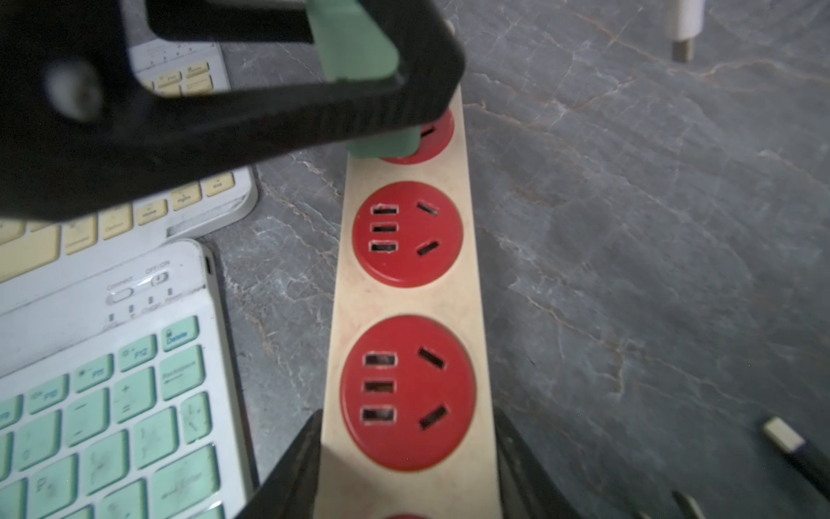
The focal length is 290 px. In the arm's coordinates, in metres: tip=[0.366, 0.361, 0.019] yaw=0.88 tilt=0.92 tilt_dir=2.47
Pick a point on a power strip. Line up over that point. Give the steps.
Power strip: at (405, 297)
Where the gripper would land: (408, 424)
Offset right in the image ~ -0.001 m
Offset up in the image ~ 0.033 m
Image right, in the arm's axes = (cos(yaw), sin(yaw)) = (cos(0.88), sin(0.88)) = (0.637, 0.771)
Image up, in the arm's axes = (-sin(yaw), cos(yaw)) = (-0.771, 0.637)
Move = offset right * image right + offset up * image up = -0.001 * (0.637, 0.771) + 0.033 * (-0.771, 0.637) = (-0.026, 0.020) m
Goal = tip + move = (0.366, 0.361) + (-0.026, 0.020) = (0.340, 0.381) m
Distance to move = sqrt((-0.026)**2 + 0.020**2) = 0.033 m
Already lined up (within 0.02 m)? 0.033 >= 0.02, so no
